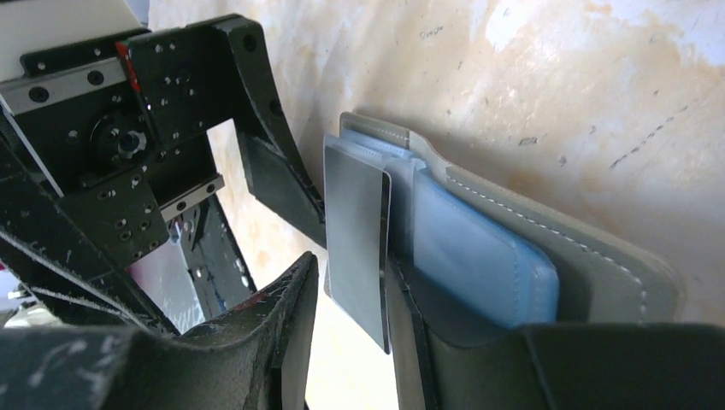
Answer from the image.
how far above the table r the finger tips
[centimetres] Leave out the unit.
3.0
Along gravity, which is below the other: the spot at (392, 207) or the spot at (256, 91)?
spot at (392, 207)
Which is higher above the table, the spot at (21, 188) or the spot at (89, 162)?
spot at (21, 188)
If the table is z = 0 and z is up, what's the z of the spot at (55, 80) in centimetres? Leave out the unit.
11.8
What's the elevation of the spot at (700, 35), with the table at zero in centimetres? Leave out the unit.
0.0
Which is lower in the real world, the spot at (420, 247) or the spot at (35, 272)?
spot at (420, 247)
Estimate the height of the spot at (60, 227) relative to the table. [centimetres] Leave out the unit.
12.0
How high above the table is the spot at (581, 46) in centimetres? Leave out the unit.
0.0
